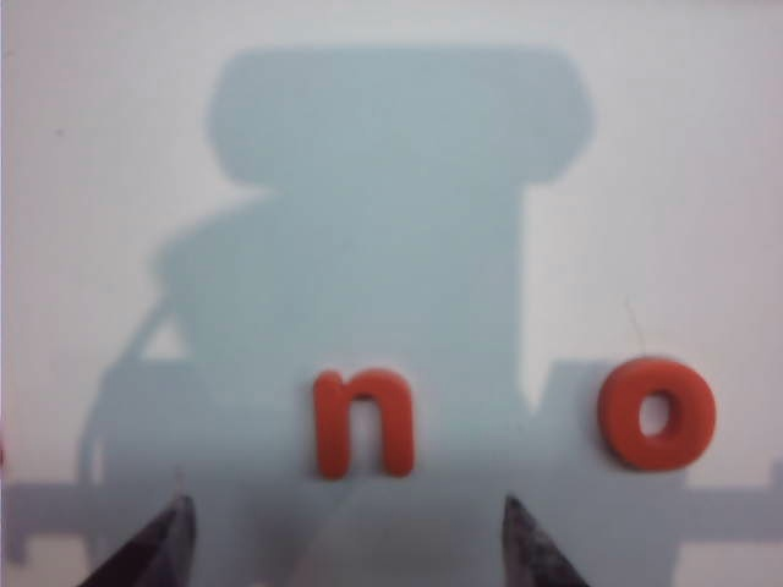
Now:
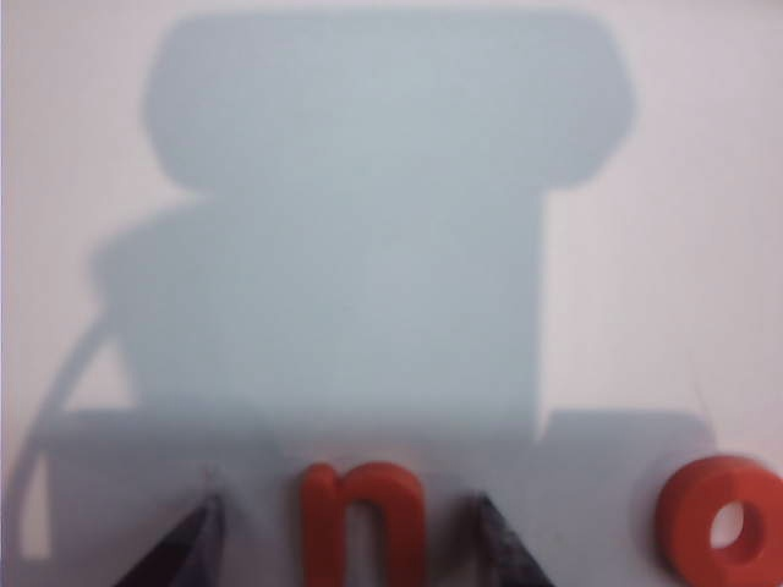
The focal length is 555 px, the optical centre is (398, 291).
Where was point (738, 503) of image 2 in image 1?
[659, 392]
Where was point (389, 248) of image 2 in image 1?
[380, 199]
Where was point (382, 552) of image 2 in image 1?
[380, 440]
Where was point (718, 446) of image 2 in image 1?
[645, 351]
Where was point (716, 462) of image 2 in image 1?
[639, 360]
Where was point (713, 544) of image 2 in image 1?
[643, 428]
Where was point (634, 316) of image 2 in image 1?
[572, 248]
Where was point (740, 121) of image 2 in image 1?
[649, 94]
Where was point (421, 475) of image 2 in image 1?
[409, 378]
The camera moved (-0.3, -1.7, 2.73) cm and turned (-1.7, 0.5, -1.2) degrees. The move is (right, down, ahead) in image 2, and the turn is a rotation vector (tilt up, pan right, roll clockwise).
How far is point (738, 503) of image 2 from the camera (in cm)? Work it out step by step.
Match in image 1: (659, 392)
Lens distortion: small
With the camera's turn undone = (659, 392) rotated by (1.7, -0.5, 1.2) degrees = (650, 380)
Shift in y = 380 - 503 = -123 px
Pixels from centre = 380 - 291 = 89 px
Depth = (focal length * move down - pixels from centre * move ahead) / shift = (555 * (-1.7) - 89 * 2.73) / (-123) = (-943.5 - 242.97) / (-123) = -1186.47 / (-123) = 9.6 cm
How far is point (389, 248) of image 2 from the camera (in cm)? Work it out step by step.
Match in image 1: (380, 199)
Lens distortion: small
With the camera's turn undone = (380, 199) rotated by (1.7, -0.5, 1.2) degrees = (377, 182)
Shift in y = 182 - 248 = -66 px
Pixels from centre = 182 - 291 = -109 px
Depth = (focal length * move down - pixels from centre * move ahead) / shift = (555 * (-1.7) - (-109) * 2.73) / (-66) = (-943.5 - (-297.57)) / (-66) = -645.93 / (-66) = 9.8 cm
